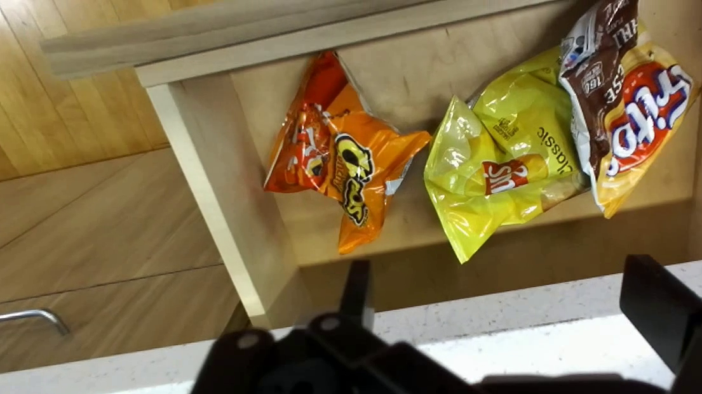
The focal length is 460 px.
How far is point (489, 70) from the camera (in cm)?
34.0
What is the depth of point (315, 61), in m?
0.329
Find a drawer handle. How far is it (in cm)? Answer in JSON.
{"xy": [32, 313], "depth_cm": 40.2}
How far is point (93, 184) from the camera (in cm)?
85.8
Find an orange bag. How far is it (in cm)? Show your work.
Position in the image: (343, 156)
Endpoints: (288, 111), (390, 198)
Size in pixels = √((390 − 288)² + (198 − 111)²) = 134 px
True size ≈ 9.7 cm
Depth = focal length × true size ÷ size in pixels = 460 × 9.7 ÷ 134 = 33.3 cm
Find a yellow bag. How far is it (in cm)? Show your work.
Position in the image: (500, 173)
Endpoints: (479, 95), (538, 214)
Size in pixels = √((538 − 479)² + (214 − 95)²) = 133 px
True size ≈ 9.7 cm
Depth = focal length × true size ÷ size in pixels = 460 × 9.7 ÷ 133 = 33.5 cm
